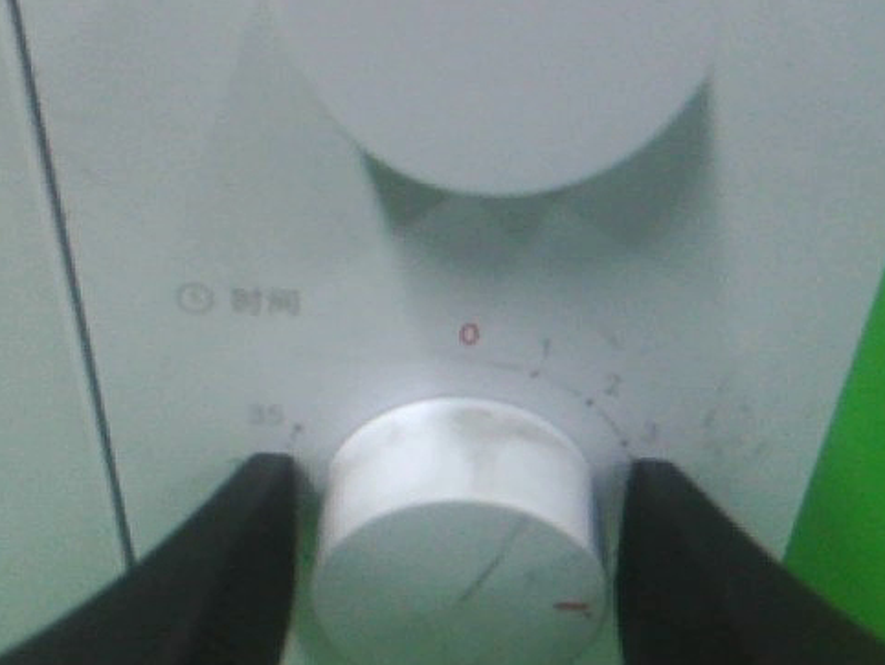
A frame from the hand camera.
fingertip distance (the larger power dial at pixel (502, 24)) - 7cm
